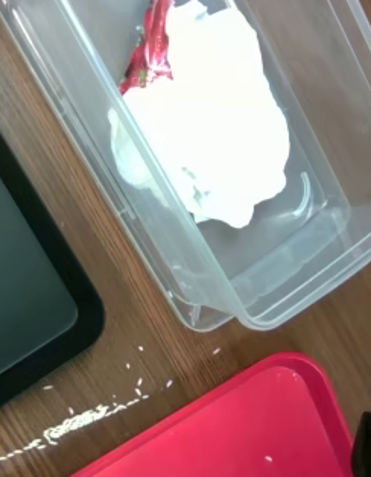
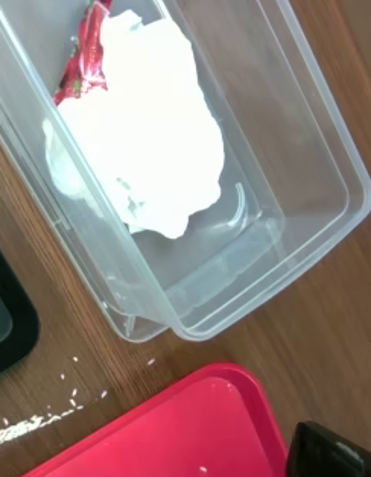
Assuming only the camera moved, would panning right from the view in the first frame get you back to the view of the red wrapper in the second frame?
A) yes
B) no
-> A
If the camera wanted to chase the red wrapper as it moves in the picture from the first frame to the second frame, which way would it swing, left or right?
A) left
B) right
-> A
